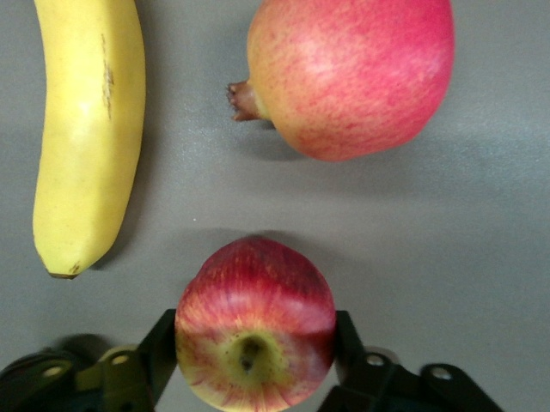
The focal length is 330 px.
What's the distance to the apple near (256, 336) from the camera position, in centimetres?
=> approx. 12.7 centimetres
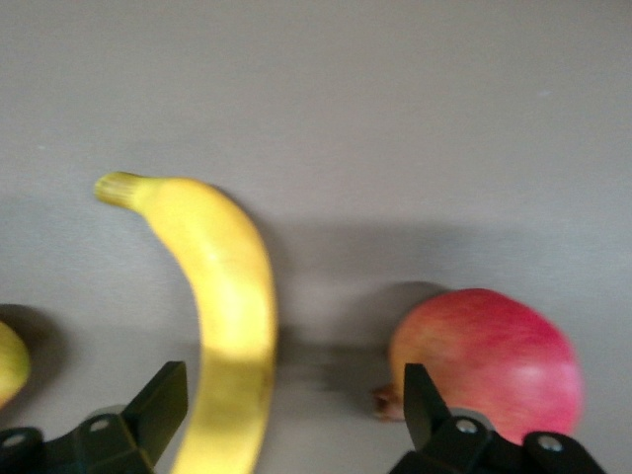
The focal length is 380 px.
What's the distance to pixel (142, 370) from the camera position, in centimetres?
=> approx. 20.3 centimetres
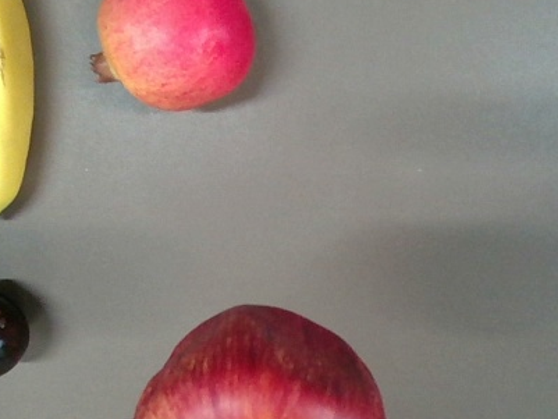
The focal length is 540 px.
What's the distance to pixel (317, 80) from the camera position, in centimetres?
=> approx. 33.0 centimetres
